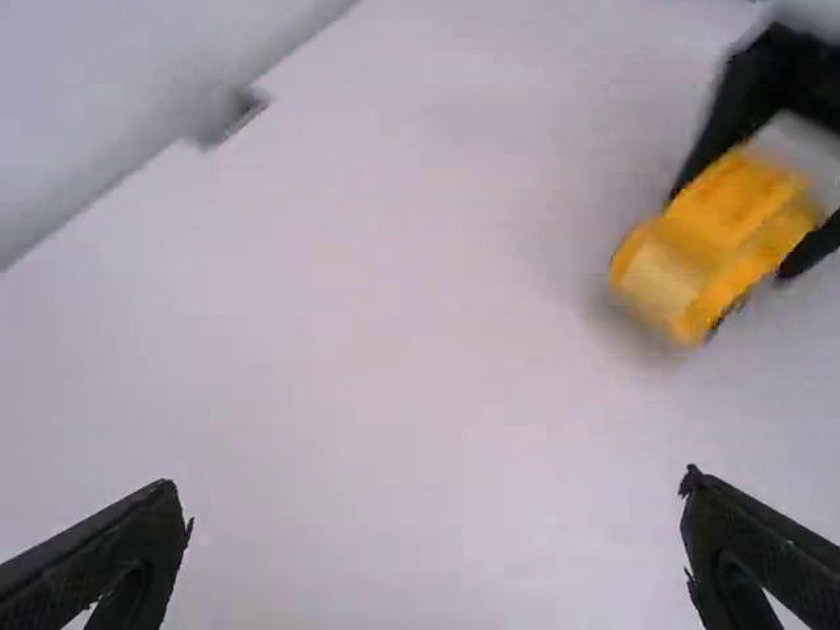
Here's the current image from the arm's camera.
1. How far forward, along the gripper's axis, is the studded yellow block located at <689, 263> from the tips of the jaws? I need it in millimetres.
Estimated 140 millimetres.
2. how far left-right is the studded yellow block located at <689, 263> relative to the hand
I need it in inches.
I'd say 4.4 inches right.
